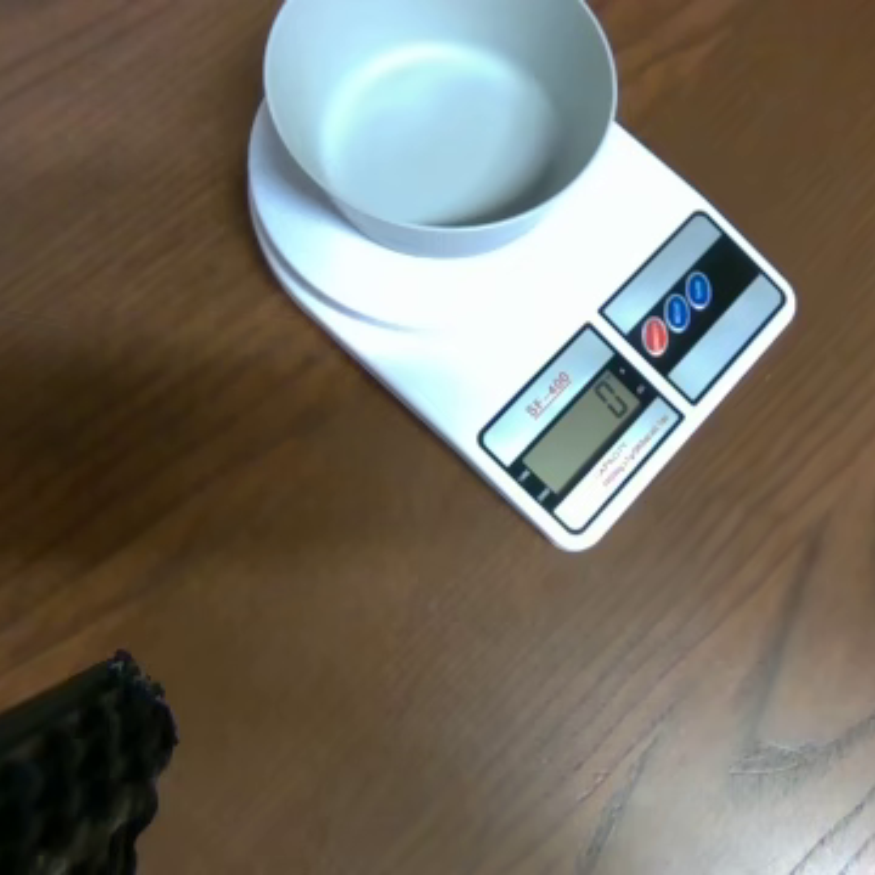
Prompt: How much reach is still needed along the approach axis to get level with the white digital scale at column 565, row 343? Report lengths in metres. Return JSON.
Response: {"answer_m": 0.231}

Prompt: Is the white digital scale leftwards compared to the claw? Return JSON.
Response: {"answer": false}

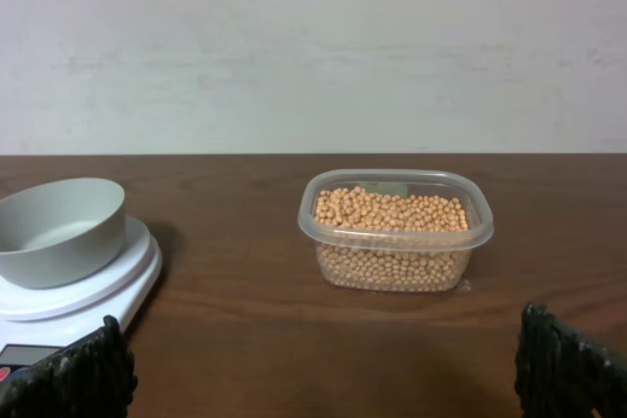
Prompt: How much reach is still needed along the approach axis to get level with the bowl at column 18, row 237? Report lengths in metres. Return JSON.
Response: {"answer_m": 0.239}

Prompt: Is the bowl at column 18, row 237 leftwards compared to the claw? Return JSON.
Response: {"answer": true}

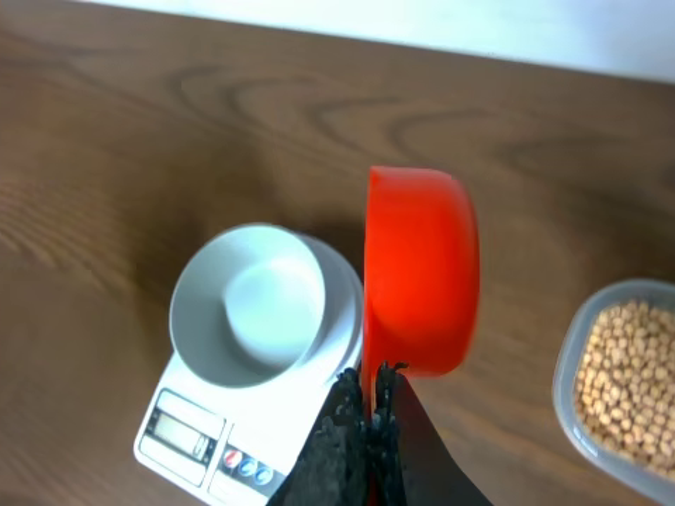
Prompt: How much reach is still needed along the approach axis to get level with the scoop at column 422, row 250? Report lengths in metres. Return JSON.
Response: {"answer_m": 0.022}

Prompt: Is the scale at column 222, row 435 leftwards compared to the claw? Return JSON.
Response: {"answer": true}

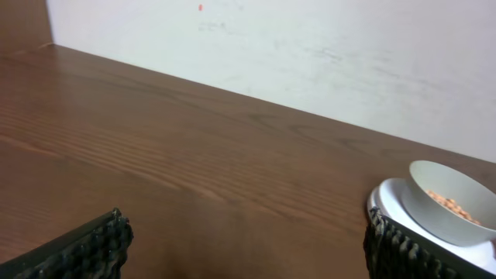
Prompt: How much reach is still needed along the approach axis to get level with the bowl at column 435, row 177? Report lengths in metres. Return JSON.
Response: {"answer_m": 0.231}

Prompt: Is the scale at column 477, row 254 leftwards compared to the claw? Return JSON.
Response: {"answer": false}

